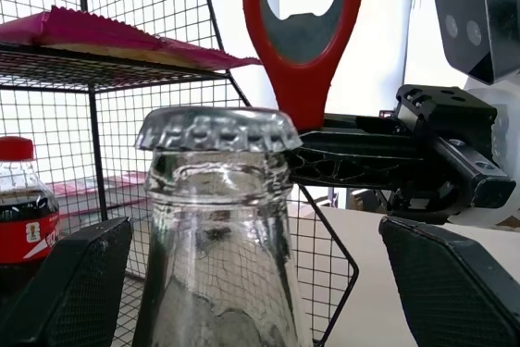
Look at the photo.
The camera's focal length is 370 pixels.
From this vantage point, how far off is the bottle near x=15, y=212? 27.9 cm.
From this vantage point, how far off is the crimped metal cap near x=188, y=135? 7.7 cm.
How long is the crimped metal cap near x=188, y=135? 3.4 cm.
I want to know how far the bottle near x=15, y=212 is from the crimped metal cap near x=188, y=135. 25.4 cm.
